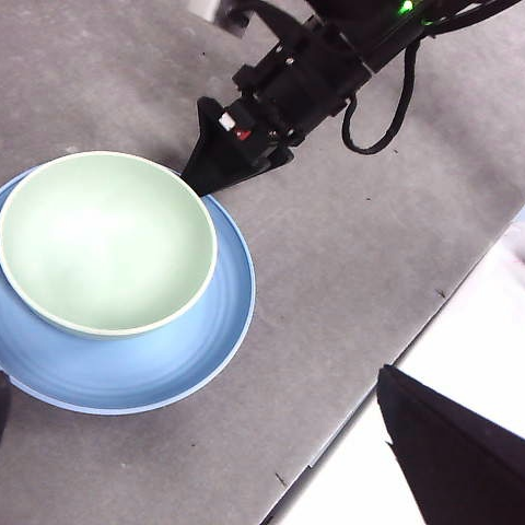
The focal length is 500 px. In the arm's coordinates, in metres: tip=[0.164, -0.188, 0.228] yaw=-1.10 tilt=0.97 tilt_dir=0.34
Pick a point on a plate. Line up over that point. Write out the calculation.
Plate: pixel (112, 377)
Going straight down, the gripper lands at: (131, 511)
Offset right in the picture ≈ -0.020 m
Offset up in the picture ≈ 0.076 m
Picture right, in the arm's axes = (cos(yaw), sin(yaw)) = (cos(-1.10), sin(-1.10)) = (0.454, -0.891)
Picture up, in the arm's axes = (-sin(yaw), cos(yaw)) = (0.891, 0.454)
Move = offset right * picture right + offset up * picture up = -0.020 * (0.454, -0.891) + 0.076 * (0.891, 0.454) = (0.059, 0.052) m
Target = tip + move = (0.164, -0.188) + (0.059, 0.052) = (0.223, -0.136) m
Length of the move = sqrt(0.059^2 + 0.052^2) = 0.079 m
Already lined up (within 0.02 m)? 0.079 >= 0.02, so no
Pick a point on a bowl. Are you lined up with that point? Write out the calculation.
Bowl: pixel (107, 241)
Going straight down, the gripper lands at: (131, 511)
Offset right in the picture ≈ -0.033 m
Offset up in the picture ≈ 0.180 m
Picture right, in the arm's axes = (cos(yaw), sin(yaw)) = (cos(-1.10), sin(-1.10)) = (0.454, -0.891)
Picture up, in the arm's axes = (-sin(yaw), cos(yaw)) = (0.891, 0.454)
Move = offset right * picture right + offset up * picture up = -0.033 * (0.454, -0.891) + 0.180 * (0.891, 0.454) = (0.145, 0.111) m
Target = tip + move = (0.164, -0.188) + (0.145, 0.111) = (0.309, -0.077) m
Length of the move = sqrt(0.145^2 + 0.111^2) = 0.183 m
Lined up (within 0.02 m)? 0.183 >= 0.02, so no
